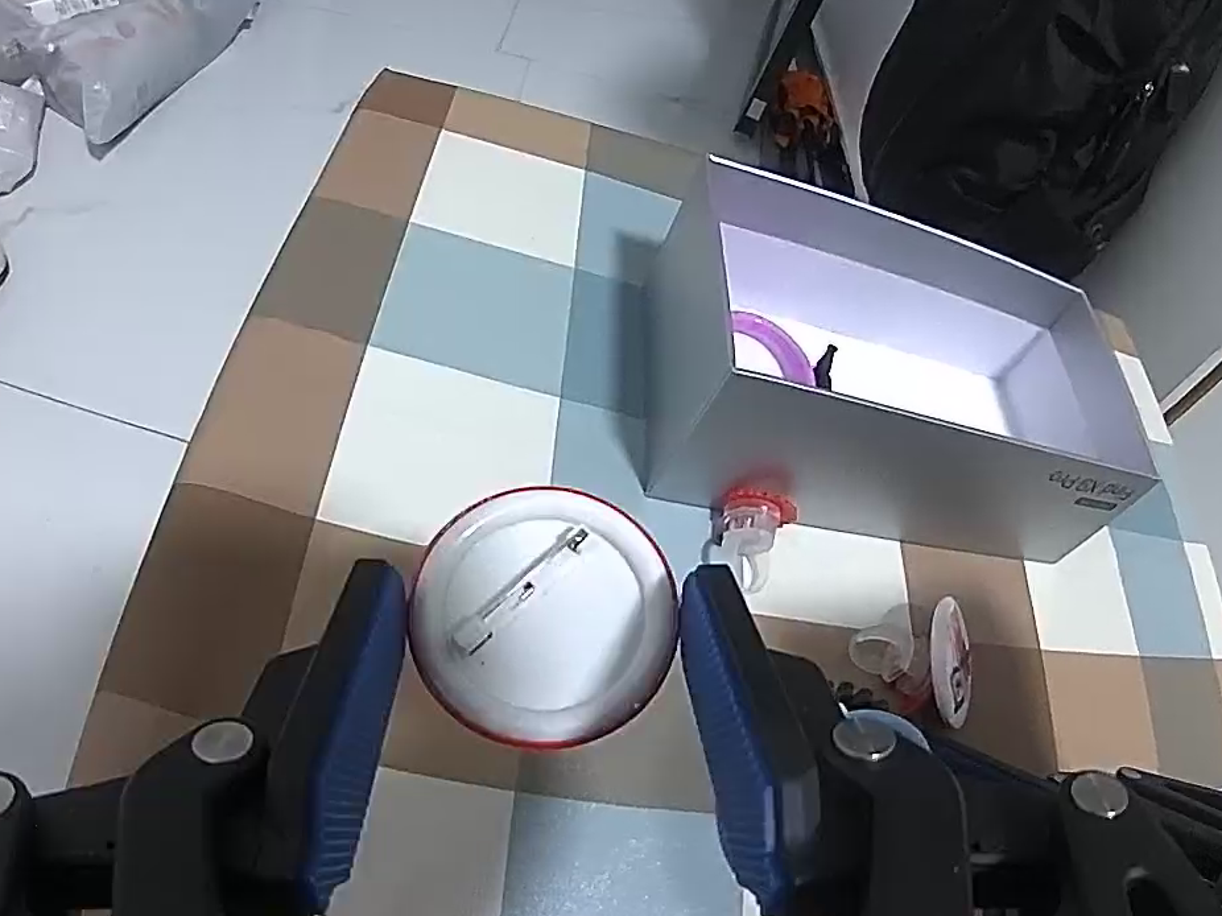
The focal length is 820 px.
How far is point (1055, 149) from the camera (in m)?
0.475
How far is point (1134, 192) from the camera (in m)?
0.471
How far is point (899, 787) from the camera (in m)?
0.066
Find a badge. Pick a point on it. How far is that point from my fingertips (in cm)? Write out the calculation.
Where the fingertips would meet: pixel (535, 601), depth ≈ 13.1 cm
Badge: pixel (541, 626), depth ≈ 12.0 cm
Forward = object depth − fingertip depth = 12.0 − 13.1 = -1.1 cm
Right of the fingertips ≈ 0.1 cm
Down from the fingertips ≈ 0.1 cm
Total distance = √(forward² + right² + down²) = √((-1.1)² + 0.1² + 0.1²) = 1.1 cm
